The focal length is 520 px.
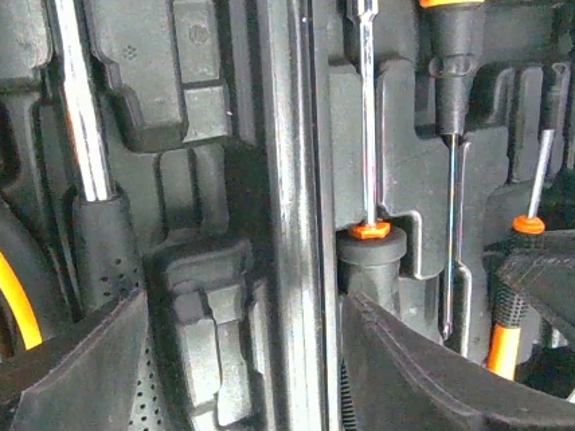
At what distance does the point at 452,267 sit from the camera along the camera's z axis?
20.2cm

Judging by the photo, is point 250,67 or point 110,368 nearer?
point 110,368

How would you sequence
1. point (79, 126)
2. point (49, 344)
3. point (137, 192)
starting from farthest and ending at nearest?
point (137, 192)
point (79, 126)
point (49, 344)

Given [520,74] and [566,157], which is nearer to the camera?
[520,74]

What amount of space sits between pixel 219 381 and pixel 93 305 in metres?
0.048

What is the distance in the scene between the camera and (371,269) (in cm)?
17.7

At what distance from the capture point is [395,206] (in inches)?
7.15

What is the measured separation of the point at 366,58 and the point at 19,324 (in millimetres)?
126

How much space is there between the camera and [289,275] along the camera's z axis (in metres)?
0.160

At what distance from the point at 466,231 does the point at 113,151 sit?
0.130 meters

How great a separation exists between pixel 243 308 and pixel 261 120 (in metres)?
0.060

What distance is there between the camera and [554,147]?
0.695ft

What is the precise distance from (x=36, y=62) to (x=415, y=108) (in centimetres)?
12.1

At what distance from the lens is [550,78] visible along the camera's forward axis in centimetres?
20.5

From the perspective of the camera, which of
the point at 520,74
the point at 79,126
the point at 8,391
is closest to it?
the point at 8,391

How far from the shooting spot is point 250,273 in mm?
165

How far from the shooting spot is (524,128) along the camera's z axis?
202 mm

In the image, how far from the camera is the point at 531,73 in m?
0.198

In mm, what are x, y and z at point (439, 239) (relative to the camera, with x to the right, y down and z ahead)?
(56, 9, 195)

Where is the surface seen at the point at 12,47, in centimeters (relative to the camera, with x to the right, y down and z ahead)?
(-6.3, -3.9, 11.7)

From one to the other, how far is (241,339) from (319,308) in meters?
0.027

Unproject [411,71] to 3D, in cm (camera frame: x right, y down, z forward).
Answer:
(3.9, -4.6, 17.1)

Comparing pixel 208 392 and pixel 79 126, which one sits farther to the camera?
pixel 208 392
